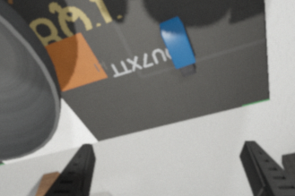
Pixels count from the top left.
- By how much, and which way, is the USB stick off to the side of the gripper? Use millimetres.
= right by 15
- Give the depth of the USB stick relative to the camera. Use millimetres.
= 191
